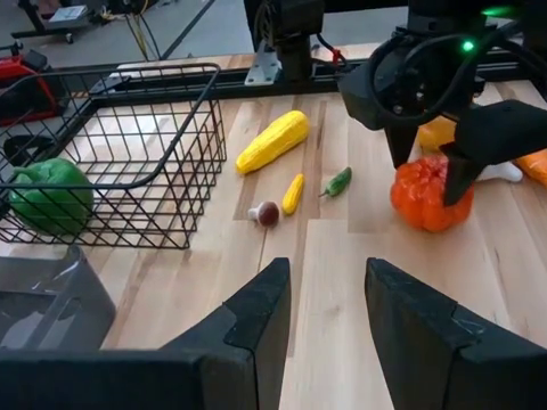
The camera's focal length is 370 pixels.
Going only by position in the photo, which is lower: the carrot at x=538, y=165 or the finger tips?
the finger tips
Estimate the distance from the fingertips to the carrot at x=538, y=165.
376 mm
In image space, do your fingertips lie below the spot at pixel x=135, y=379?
no
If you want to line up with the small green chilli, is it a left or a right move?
right
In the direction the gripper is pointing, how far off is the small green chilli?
313 mm
